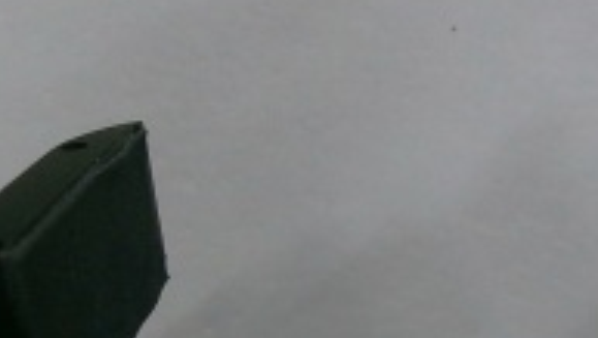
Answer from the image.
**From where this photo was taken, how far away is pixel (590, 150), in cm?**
~13.8 cm.

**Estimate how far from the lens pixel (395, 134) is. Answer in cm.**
~14.2 cm.

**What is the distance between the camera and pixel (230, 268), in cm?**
~13.3 cm.

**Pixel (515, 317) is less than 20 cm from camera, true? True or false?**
True.

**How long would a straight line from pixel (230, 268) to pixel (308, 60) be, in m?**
~0.049 m.

